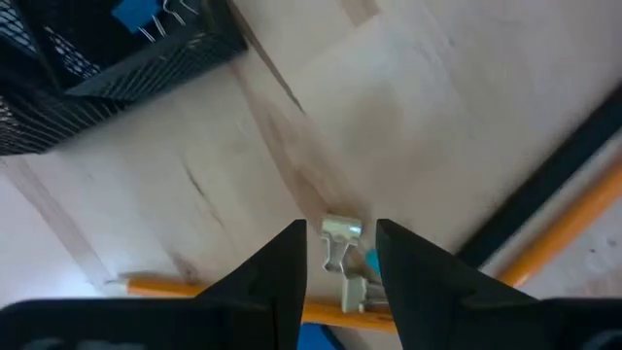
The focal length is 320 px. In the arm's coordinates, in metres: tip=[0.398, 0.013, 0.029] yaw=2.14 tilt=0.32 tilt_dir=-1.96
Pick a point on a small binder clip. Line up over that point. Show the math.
Small binder clip: at (342, 255)
Going straight down, the gripper lands at: (347, 220)
Offset right in the image ≈ -0.002 m
Offset up in the image ≈ -0.015 m
Image right, in the arm's axes = (cos(yaw), sin(yaw)) = (cos(2.14), sin(2.14)) = (-0.539, 0.842)
Image up, in the arm's axes = (-sin(yaw), cos(yaw)) = (-0.842, -0.539)
Move = offset right × image right + offset up × image up = -0.002 × (-0.539, 0.842) + (-0.015) × (-0.842, -0.539) = (0.014, 0.006) m
Goal = tip + move = (0.398, 0.013) + (0.014, 0.006) = (0.412, 0.019) m
Distance to move = √(0.014² + 0.006²) = 0.015 m
Lined up already (within 0.02 m)? 0.015 < 0.02, so yes
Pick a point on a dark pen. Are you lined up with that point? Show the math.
Dark pen: at (554, 180)
Going straight down, the gripper lands at: (347, 220)
Offset right in the image ≈ 0.077 m
Offset up in the image ≈ 0.018 m
Image right, in the arm's axes = (cos(yaw), sin(yaw)) = (cos(2.14), sin(2.14)) = (-0.539, 0.842)
Image up, in the arm's axes = (-sin(yaw), cos(yaw)) = (-0.842, -0.539)
Move = offset right × image right + offset up × image up = 0.077 × (-0.539, 0.842) + 0.018 × (-0.842, -0.539) = (-0.057, 0.055) m
Goal = tip + move = (0.398, 0.013) + (-0.057, 0.055) = (0.341, 0.068) m
Distance to move = √((-0.057)² + 0.055²) = 0.079 m
Lined up (within 0.02 m)? 0.079 ≥ 0.02, so no
